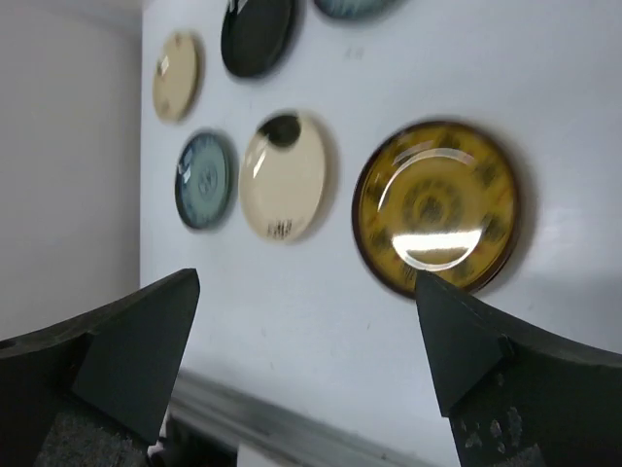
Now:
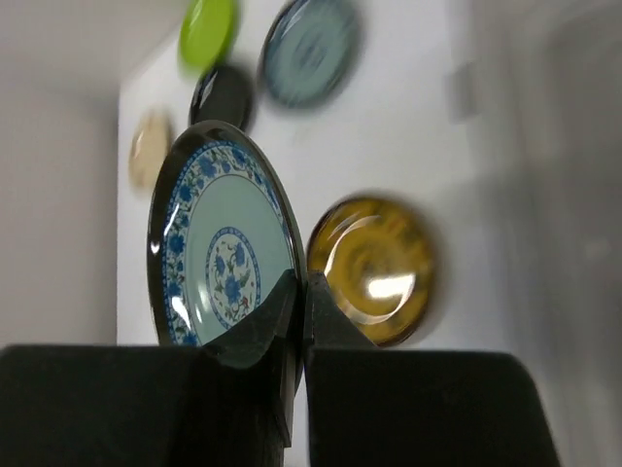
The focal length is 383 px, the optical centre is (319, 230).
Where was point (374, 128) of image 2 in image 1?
[453, 39]
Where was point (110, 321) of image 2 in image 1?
[133, 256]
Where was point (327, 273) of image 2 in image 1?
[379, 212]
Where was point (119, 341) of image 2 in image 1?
[142, 276]
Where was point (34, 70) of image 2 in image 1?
out of view
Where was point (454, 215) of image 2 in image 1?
[553, 146]
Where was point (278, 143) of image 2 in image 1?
[327, 60]
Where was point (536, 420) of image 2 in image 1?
on the gripper
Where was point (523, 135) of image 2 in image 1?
out of view
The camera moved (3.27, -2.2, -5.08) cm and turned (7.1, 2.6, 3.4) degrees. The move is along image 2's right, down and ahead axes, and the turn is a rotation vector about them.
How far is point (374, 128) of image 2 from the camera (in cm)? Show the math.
Match in image 1: (453, 39)
Lens distortion: small
Without the rotation = (453, 39) rotated by (-7.1, -2.6, -3.4) degrees = (418, 91)
Parallax in x = 418 - 374 = 44 px
Pixels from centre = 418 - 319 = 99 px
Depth = (focal length * move right - pixels from centre * move ahead) / parallax = (383 * 3.27 - 99 * (-5.08)) / 44 = (1252.41 - (-502.92)) / 44 = 1755.33 / 44 = 39.9 cm
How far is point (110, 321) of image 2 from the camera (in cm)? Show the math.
Match in image 1: (133, 256)
Lens distortion: small
Without the rotation = (133, 256) rotated by (-7.1, -2.6, -3.4) degrees = (111, 318)
Parallax in y = 318 - 321 = -3 px, too small to triangulate
Depth by eye: about 81.8 cm
